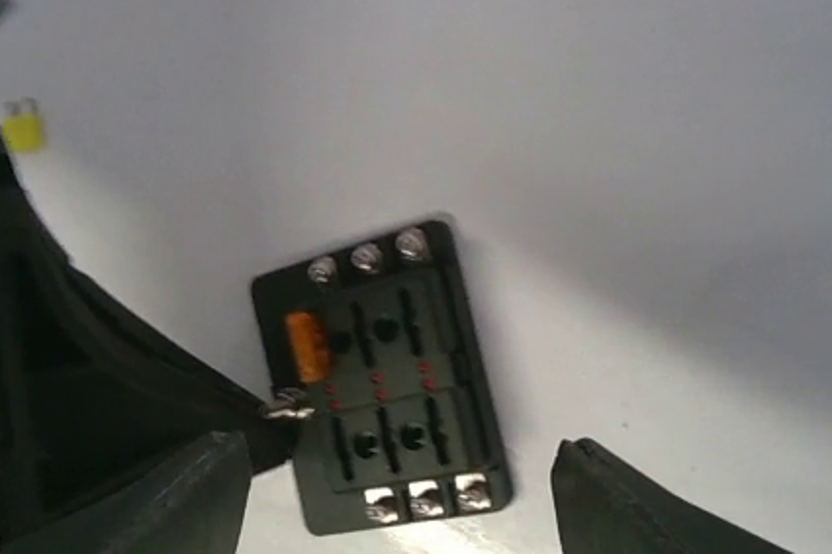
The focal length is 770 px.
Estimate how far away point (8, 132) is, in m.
0.293
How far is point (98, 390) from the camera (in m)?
0.182
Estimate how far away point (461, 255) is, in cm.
22.2
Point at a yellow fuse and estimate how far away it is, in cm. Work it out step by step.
Position in the image: (24, 124)
Edges: (16, 101), (28, 151)
Size in pixels = √((28 - 16)² + (151 - 101)²) = 51 px
Physical size ≈ 2.0 cm
Distance = focal length × physical size / size in pixels = 770 × 2.0 / 51 = 30.2 cm
